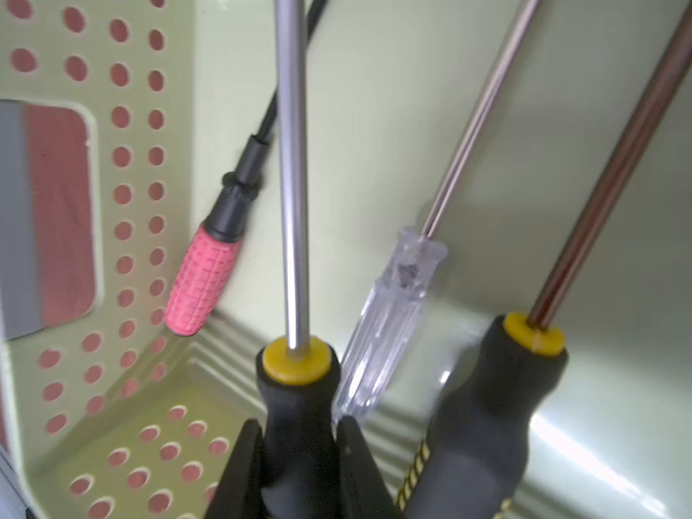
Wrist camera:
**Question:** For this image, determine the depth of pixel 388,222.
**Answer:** 125 millimeters

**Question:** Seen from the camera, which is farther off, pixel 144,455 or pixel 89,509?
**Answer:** pixel 144,455

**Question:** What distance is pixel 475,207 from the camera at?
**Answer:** 112 millimeters

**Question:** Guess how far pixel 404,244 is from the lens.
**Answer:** 123 millimeters

